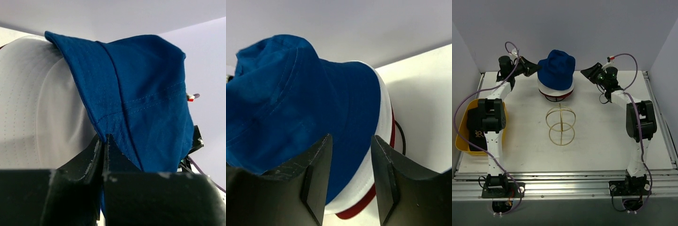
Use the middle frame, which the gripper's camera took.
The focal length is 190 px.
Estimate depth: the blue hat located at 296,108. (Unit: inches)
7.0 inches
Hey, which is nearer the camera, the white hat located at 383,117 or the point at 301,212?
The point at 301,212
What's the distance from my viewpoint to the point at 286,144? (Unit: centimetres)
18.0 centimetres
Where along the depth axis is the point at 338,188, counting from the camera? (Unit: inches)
8.0 inches
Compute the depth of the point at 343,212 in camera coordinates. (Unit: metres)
0.261 metres
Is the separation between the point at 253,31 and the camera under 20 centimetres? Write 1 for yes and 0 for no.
0
